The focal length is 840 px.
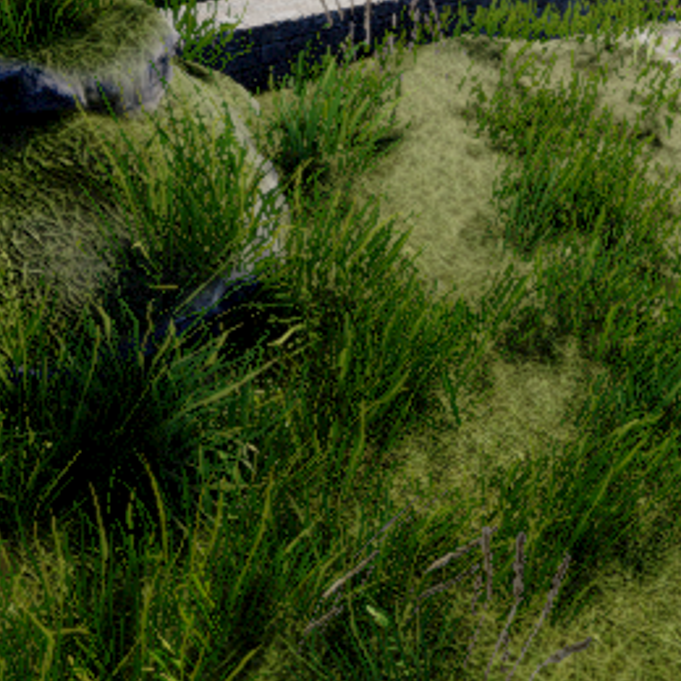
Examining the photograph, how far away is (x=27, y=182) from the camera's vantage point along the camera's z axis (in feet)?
13.1

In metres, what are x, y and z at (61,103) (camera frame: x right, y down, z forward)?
(-1.25, -1.06, 4.21)

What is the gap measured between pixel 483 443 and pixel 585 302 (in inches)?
50.7

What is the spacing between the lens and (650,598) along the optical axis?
11.1 ft

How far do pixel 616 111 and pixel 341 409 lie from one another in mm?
5469

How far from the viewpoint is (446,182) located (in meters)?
5.94

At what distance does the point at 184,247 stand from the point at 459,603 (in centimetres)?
199

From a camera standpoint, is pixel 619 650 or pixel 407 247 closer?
pixel 619 650

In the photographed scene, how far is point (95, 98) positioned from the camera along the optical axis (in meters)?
4.31

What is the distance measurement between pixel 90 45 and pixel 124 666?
300cm

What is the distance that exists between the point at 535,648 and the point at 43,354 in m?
2.17

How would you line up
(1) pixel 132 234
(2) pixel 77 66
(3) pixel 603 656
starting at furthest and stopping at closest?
(2) pixel 77 66, (1) pixel 132 234, (3) pixel 603 656

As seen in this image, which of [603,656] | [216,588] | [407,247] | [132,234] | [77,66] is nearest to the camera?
[216,588]

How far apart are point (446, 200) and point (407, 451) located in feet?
8.01

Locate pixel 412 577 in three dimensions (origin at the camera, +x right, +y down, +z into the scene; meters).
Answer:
(0.30, 0.96, 3.27)

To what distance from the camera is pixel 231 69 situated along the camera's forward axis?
295 inches

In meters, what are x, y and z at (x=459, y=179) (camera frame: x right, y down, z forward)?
(0.88, -1.11, 6.01)

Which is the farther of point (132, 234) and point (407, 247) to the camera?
point (407, 247)

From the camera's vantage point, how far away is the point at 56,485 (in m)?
3.29

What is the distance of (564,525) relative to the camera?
3635mm

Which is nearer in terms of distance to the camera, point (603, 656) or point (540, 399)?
point (603, 656)

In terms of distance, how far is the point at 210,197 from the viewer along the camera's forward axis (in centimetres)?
382

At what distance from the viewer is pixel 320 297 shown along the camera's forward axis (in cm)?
442
